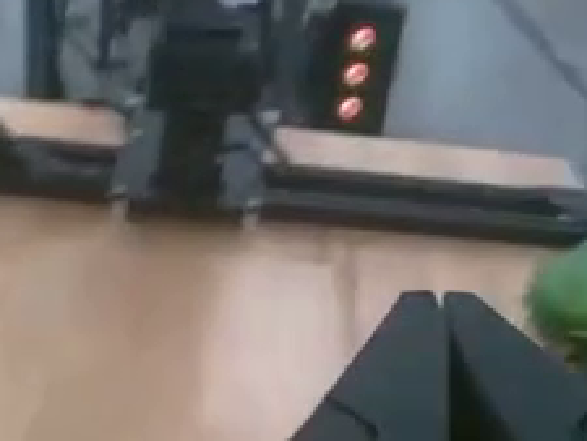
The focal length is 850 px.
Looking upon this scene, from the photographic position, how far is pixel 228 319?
60.1cm

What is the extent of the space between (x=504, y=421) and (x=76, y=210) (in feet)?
2.172

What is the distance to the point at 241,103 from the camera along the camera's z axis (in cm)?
68.0

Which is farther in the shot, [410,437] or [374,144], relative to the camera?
[374,144]

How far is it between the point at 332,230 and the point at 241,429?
25.2 cm

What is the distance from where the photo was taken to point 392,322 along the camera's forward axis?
0.316 feet

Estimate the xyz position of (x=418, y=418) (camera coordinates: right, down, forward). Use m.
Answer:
(0.011, 0.017, 0.072)

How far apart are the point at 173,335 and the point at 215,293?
0.058m

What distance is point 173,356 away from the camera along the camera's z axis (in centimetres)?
56.2

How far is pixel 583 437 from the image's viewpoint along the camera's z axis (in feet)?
0.222

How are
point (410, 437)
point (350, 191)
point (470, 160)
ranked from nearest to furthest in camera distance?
point (410, 437) → point (350, 191) → point (470, 160)

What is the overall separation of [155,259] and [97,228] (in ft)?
0.206

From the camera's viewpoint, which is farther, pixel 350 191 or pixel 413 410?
pixel 350 191

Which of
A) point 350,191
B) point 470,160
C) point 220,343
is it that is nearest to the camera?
point 220,343

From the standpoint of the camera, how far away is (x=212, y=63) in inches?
26.06

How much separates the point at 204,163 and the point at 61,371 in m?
0.229

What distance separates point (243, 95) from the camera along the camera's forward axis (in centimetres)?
67.7

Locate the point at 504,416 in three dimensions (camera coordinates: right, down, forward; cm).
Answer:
(1.8, 1.7, 7.2)

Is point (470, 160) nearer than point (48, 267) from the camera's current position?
No

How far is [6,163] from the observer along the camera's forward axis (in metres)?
0.700

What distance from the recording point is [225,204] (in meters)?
0.701

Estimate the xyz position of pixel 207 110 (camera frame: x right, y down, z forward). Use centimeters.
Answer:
(-6.8, -8.7, 68.4)
